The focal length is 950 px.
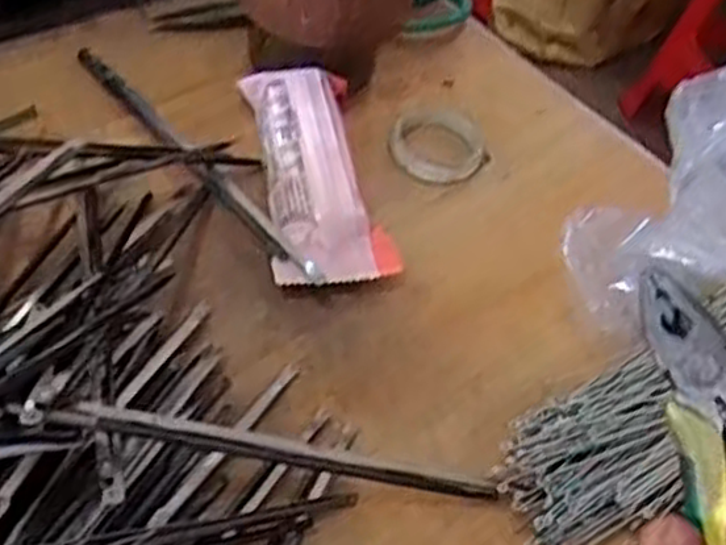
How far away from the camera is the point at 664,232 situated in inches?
14.44

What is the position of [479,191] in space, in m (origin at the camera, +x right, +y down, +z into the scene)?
(0.057, -0.039, 0.460)

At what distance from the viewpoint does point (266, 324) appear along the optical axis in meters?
0.381

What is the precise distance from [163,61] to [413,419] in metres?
0.241

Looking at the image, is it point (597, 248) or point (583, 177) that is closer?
point (597, 248)

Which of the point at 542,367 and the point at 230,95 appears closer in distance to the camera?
the point at 542,367

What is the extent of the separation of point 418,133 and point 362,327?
12.7cm

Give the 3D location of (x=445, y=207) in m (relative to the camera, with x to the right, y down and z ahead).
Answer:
(0.039, -0.031, 0.447)

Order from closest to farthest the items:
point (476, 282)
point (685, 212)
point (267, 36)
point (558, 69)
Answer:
point (685, 212) → point (476, 282) → point (267, 36) → point (558, 69)

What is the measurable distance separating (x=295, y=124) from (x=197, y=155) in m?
0.047

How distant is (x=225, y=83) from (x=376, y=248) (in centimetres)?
13.9

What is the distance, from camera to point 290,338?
37.7 centimetres

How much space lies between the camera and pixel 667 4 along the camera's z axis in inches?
69.38

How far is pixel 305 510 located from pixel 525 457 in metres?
0.082

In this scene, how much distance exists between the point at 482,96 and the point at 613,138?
7.6 cm

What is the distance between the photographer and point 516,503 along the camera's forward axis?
13.41 inches

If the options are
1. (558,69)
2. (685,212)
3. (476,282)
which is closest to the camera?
(685,212)

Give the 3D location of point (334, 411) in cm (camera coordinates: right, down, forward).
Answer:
(-1.1, 5.2, 35.9)

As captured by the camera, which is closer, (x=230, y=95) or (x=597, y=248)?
(x=597, y=248)

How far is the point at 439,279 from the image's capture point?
16.40 inches

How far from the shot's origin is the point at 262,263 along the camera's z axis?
0.398 meters

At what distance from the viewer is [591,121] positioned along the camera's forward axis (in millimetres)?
523

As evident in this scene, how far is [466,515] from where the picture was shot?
1.114 feet
